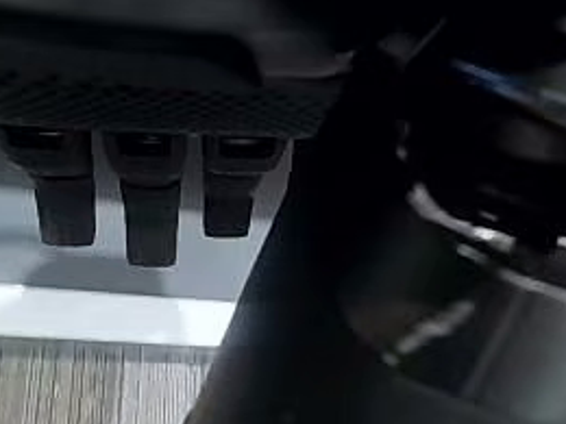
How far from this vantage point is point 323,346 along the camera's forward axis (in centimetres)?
6.9

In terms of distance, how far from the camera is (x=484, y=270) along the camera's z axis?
2.43 inches

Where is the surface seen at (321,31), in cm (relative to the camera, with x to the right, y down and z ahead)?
(0.3, -1.7, 6.3)

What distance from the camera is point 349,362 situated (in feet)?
0.219

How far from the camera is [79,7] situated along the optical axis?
0.203 feet

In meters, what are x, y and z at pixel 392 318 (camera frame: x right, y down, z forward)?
(0.011, 0.010, 0.065)

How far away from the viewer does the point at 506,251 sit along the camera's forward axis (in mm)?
63

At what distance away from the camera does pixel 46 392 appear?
1.855 feet

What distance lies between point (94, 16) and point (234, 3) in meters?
0.014

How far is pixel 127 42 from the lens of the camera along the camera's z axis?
0.067m

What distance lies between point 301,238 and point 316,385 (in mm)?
16

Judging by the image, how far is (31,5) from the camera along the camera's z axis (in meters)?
0.062

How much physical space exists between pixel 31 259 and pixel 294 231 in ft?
1.417

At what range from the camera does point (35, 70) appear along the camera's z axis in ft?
0.236

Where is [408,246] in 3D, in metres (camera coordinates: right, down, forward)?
(0.012, 0.003, 0.064)
